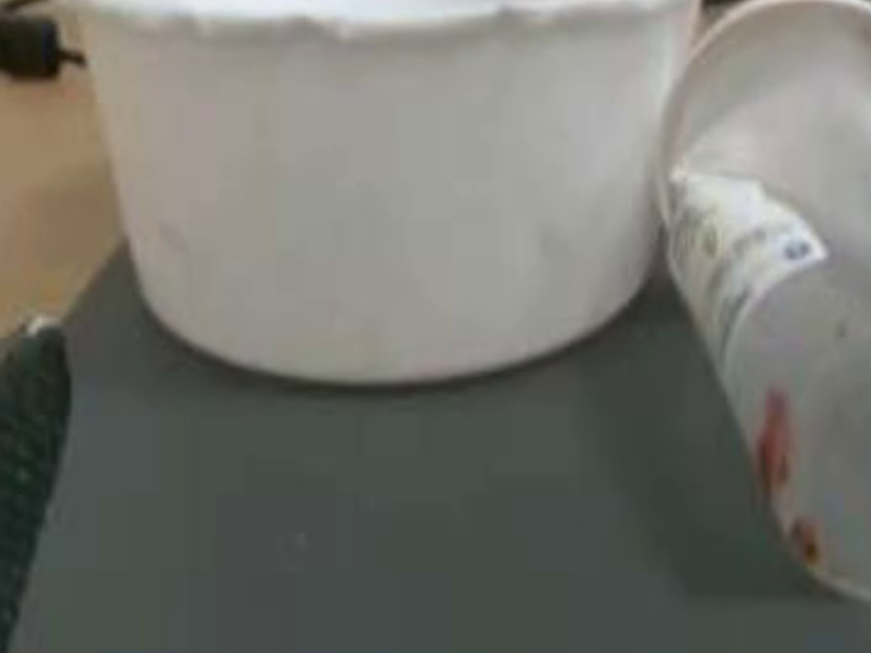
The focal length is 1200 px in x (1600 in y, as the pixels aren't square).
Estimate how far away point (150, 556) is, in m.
0.29
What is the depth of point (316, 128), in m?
0.32
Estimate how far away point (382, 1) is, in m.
0.51
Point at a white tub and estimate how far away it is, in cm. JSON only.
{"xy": [382, 86], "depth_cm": 31.3}
